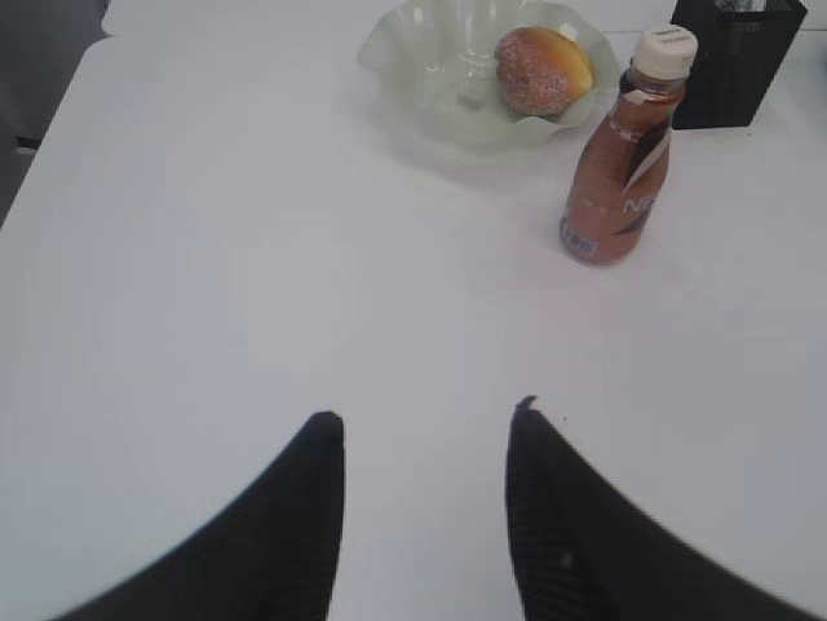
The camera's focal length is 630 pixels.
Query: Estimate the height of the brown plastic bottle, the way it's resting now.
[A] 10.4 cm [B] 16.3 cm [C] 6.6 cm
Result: [B]
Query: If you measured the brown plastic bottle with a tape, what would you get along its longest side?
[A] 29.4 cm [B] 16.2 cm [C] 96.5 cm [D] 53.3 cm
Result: [B]
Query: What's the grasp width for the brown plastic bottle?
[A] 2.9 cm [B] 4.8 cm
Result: [B]
